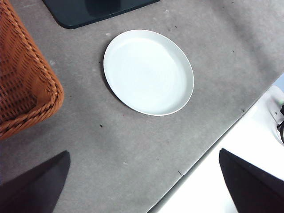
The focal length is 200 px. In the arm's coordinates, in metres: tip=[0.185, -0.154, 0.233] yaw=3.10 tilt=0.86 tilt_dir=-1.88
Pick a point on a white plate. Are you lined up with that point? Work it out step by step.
White plate: at (148, 72)
Where the gripper would land if lowered vertically: (105, 186)
Error right in the image ~ 0.066 m
Error up in the image ~ 0.214 m
Image right, in the arm's axes = (cos(yaw), sin(yaw)) = (cos(3.10), sin(3.10)) = (-0.999, 0.042)
Image up, in the arm's axes = (-sin(yaw), cos(yaw)) = (-0.042, -0.999)
Move = error right * image right + error up * image up = 0.066 * (-0.999, 0.042) + 0.214 * (-0.042, -0.999) = (-0.075, -0.211) m
Goal = tip + move = (0.185, -0.154) + (-0.075, -0.211) = (0.110, -0.365) m
Length of the move = sqrt((-0.075)**2 + (-0.211)**2) = 0.224 m
Lined up (within 0.02 m)? 0.224 >= 0.02, so no
